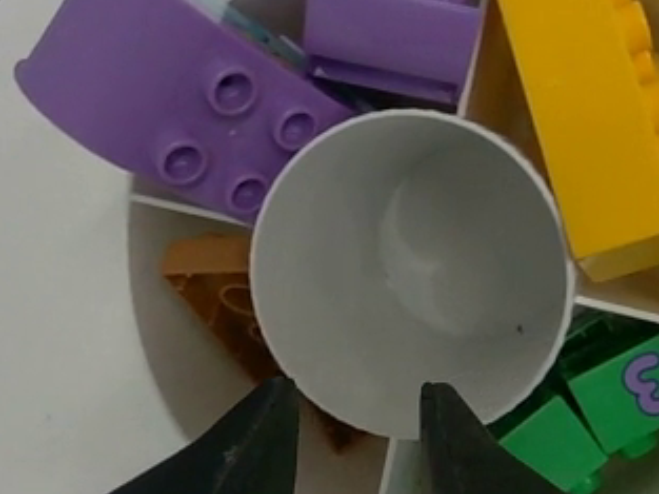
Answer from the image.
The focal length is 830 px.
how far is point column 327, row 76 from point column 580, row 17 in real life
Approx. 4.9 cm
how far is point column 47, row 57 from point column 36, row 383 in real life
Approx. 20.2 cm
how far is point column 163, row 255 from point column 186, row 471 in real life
Approx. 10.5 cm
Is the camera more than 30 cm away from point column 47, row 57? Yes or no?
No
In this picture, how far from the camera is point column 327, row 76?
Approx. 16.6 cm
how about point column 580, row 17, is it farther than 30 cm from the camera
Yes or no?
No
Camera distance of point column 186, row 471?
Approx. 10.0 cm
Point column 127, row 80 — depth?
Approx. 15.0 cm
